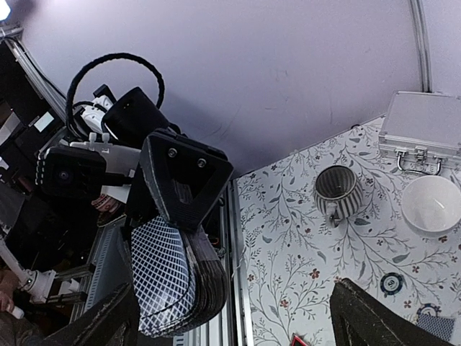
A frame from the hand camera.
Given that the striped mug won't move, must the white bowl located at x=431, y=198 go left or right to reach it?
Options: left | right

left

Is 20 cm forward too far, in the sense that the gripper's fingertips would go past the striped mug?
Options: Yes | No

No

